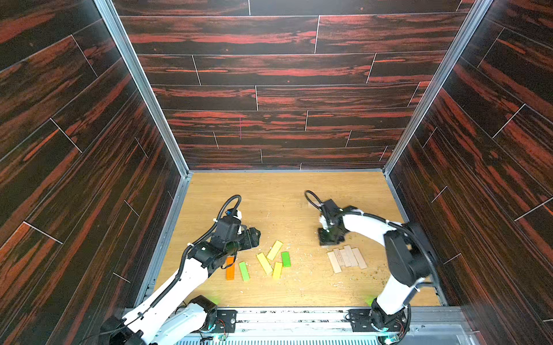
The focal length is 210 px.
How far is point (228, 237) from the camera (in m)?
0.605
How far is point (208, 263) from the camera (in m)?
0.530
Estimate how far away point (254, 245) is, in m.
0.717
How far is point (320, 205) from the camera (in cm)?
79.1
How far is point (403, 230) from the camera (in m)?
0.524
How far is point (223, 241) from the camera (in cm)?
59.3
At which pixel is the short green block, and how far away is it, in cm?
(286, 262), 88.4 cm
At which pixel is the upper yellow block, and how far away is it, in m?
(273, 252), 0.908 m
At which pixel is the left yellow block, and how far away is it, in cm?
(268, 270), 85.9 cm
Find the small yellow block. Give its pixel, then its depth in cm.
(278, 265), 86.5 cm
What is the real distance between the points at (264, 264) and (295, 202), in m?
0.352
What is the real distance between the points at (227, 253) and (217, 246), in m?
0.036
